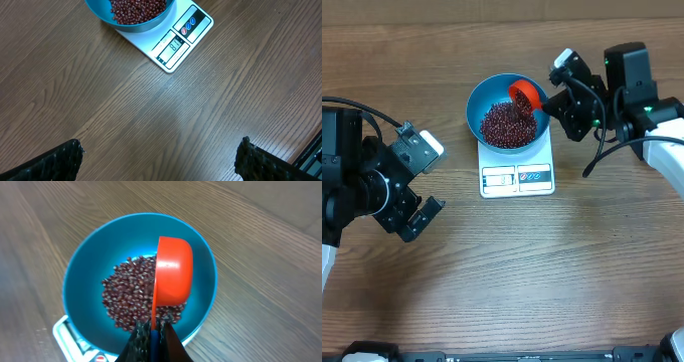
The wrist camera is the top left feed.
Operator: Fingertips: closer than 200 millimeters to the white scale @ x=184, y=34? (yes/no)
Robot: no
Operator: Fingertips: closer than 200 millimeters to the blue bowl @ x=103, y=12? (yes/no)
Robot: no
